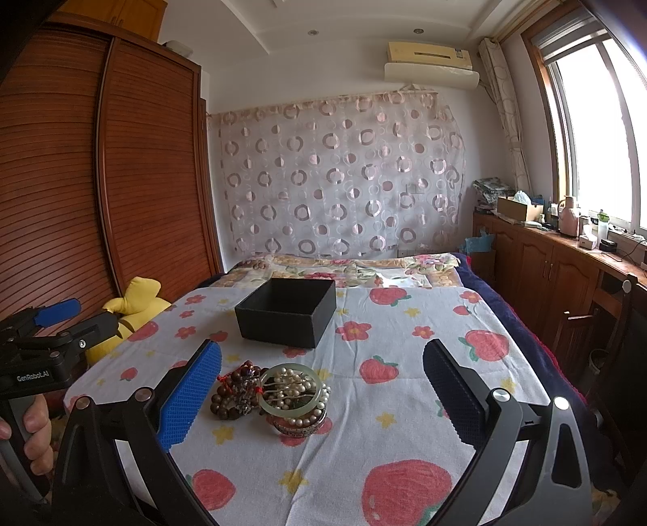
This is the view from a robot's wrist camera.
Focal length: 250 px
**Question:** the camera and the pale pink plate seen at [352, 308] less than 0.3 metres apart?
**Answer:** No pale pink plate in view, so I can't say.

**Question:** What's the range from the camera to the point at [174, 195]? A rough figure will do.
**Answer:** It's 1.1 metres away.

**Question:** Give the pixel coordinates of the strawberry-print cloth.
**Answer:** [404, 445]

